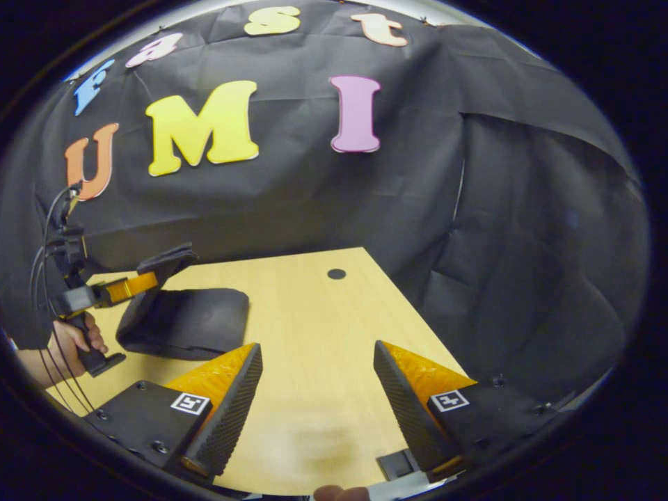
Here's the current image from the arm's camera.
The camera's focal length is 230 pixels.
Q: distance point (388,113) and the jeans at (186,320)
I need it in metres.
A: 0.873 metres.
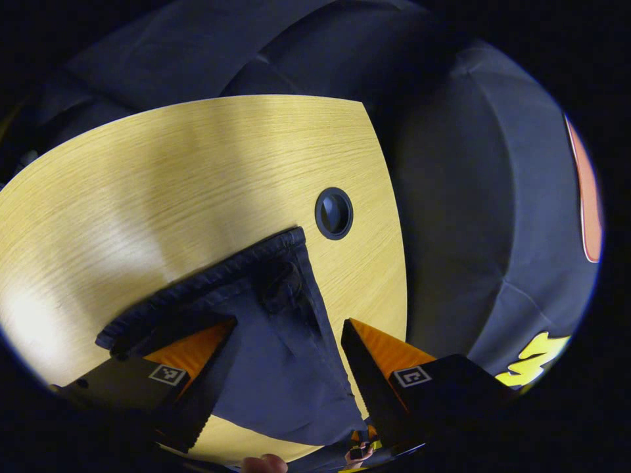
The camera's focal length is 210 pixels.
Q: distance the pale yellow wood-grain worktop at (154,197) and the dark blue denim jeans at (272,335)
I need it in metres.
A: 0.146 metres.
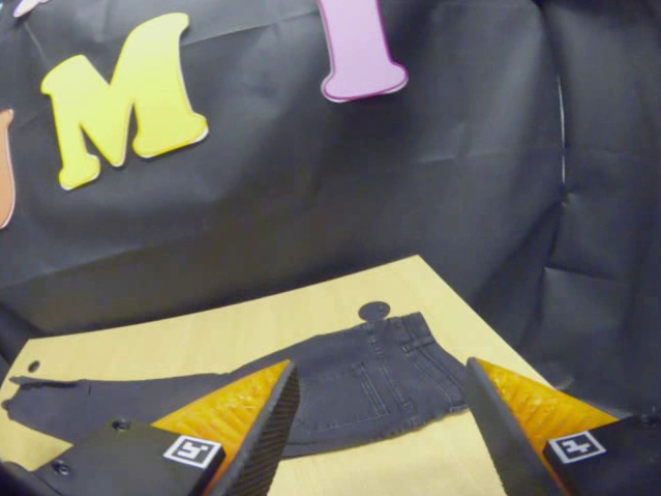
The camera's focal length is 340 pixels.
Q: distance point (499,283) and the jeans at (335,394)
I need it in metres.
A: 0.582 metres.
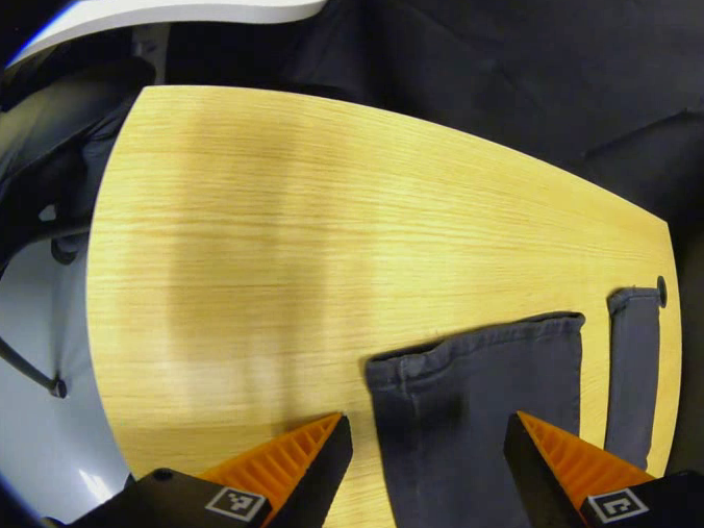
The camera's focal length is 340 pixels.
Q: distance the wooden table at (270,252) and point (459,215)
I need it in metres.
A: 0.115 metres.
